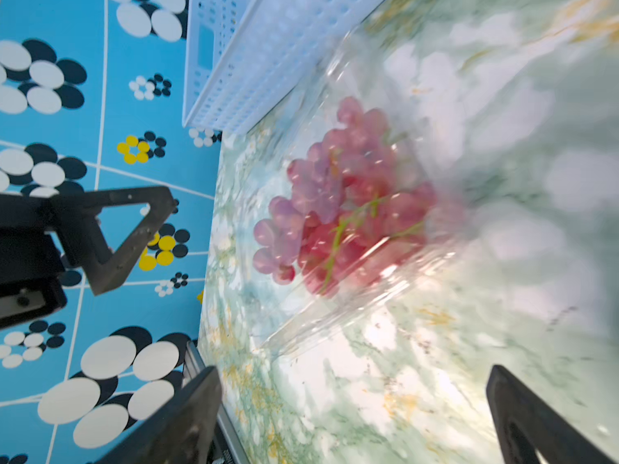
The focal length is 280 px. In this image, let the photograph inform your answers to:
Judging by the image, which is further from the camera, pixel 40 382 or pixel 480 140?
pixel 40 382

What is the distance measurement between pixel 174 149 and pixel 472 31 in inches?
21.75

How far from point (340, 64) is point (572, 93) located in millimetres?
187

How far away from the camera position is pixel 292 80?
30.4 centimetres

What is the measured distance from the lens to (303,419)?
25.9 cm

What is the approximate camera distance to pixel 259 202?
1.229 ft

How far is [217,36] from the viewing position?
0.439m

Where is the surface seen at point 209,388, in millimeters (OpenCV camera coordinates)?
(-33, 50, 102)

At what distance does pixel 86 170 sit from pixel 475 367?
2.007ft

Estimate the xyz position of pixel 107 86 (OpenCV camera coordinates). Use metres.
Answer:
(-0.333, -0.229, 0.504)

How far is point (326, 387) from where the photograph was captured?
234 millimetres

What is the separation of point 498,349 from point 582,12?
0.499 ft

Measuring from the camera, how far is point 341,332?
22.3 cm

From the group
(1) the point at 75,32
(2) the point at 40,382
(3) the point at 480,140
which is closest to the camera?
(3) the point at 480,140

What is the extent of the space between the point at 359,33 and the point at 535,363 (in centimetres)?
25.2

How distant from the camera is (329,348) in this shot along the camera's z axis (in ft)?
0.766

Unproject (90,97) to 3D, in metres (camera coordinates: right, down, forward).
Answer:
(-0.352, -0.206, 0.496)

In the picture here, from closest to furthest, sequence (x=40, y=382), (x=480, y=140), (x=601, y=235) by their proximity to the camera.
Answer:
(x=601, y=235), (x=480, y=140), (x=40, y=382)

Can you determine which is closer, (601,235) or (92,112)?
(601,235)

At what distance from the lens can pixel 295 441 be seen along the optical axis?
0.877 feet

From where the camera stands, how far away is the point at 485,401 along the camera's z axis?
5.16 inches

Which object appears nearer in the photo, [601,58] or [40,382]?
[601,58]

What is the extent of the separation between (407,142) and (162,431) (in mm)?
182
